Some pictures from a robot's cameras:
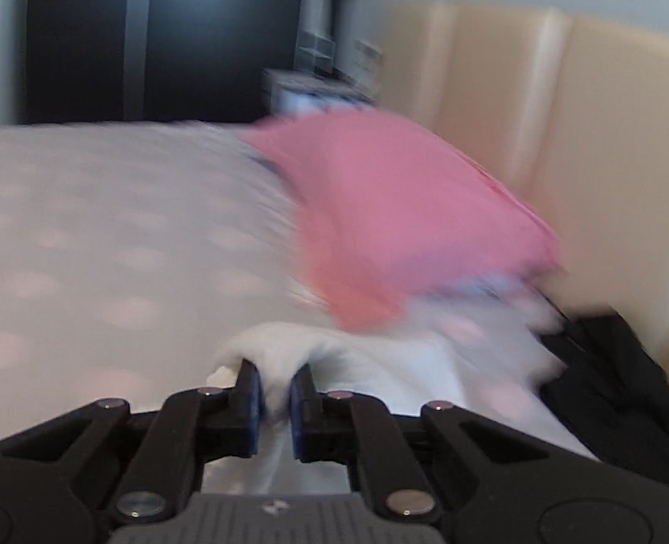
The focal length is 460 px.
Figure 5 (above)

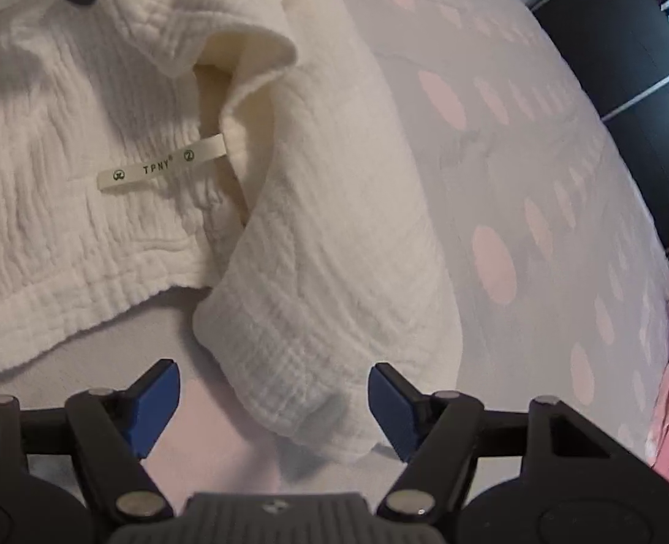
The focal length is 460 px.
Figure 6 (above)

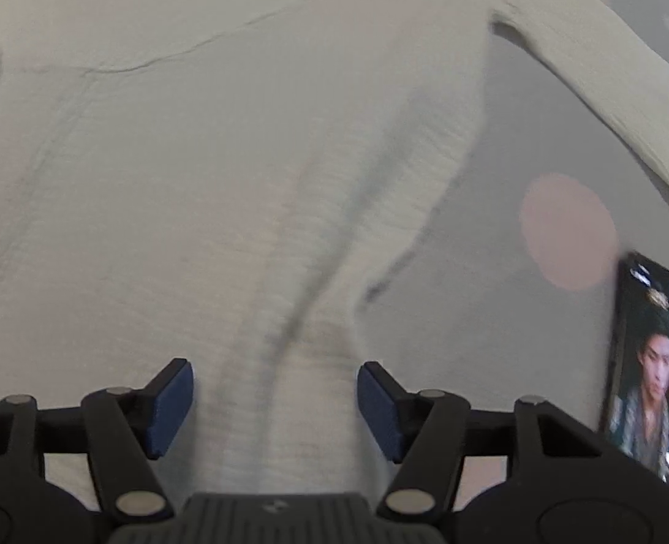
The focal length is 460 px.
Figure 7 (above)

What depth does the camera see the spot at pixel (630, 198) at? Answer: 25.4 cm
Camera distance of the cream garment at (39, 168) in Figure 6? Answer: 17.7 cm
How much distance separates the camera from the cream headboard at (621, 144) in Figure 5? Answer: 61.4 cm
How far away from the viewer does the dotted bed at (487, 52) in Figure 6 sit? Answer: 69.9 cm
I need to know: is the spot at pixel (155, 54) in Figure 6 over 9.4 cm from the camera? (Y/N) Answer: Y
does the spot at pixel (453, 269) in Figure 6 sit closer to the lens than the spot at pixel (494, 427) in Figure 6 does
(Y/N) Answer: N
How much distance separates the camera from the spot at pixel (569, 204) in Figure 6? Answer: 69.8 cm
